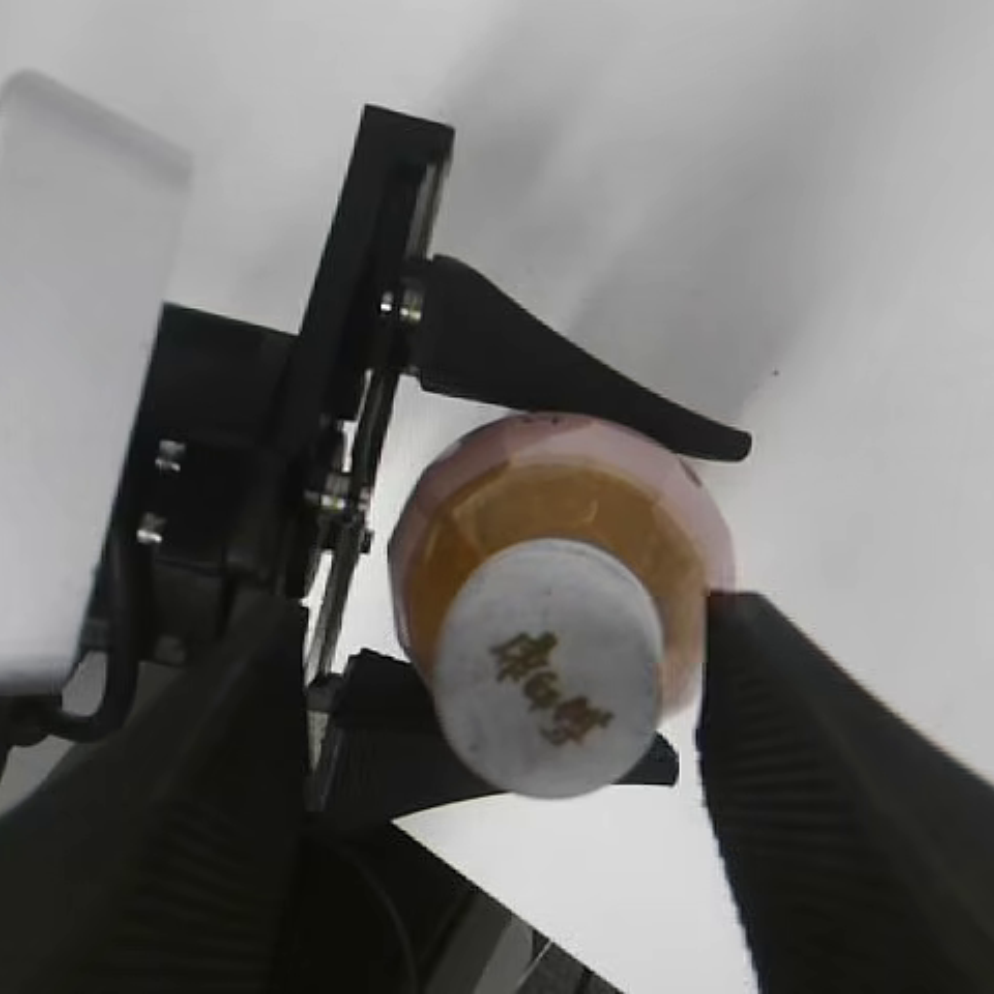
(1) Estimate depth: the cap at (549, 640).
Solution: 123 mm
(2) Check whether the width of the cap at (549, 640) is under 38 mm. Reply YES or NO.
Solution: YES
